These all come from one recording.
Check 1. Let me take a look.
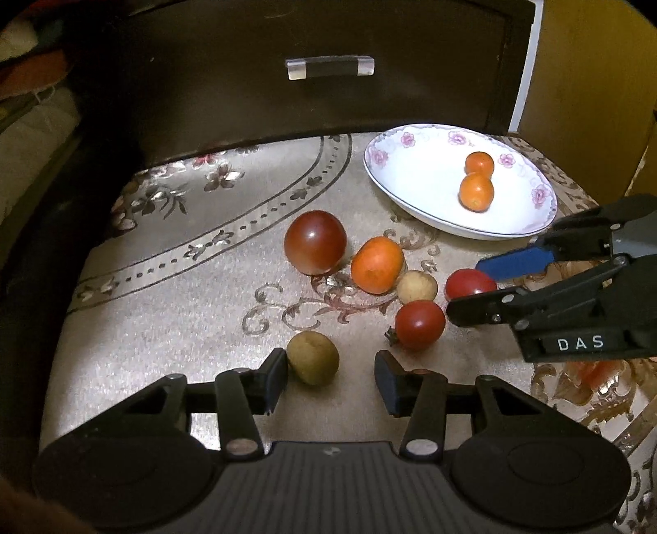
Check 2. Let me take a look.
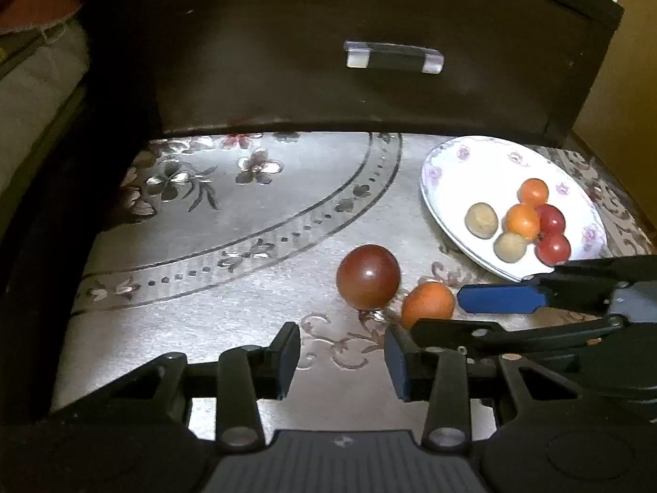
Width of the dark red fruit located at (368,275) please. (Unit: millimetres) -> 41mm
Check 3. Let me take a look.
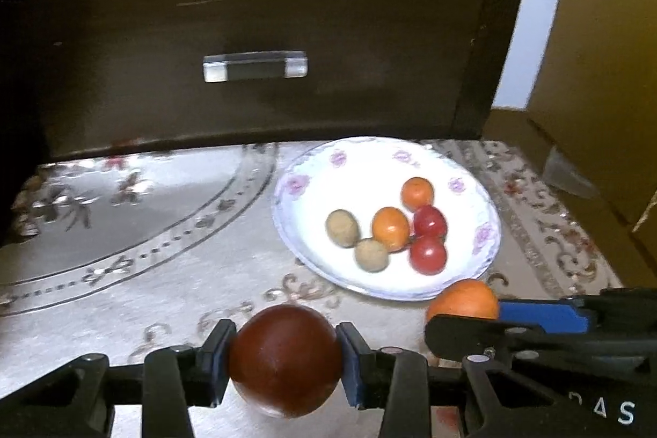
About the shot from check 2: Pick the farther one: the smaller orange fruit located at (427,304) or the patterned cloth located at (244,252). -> The patterned cloth
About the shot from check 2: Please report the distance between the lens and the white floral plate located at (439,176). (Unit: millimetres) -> 297mm
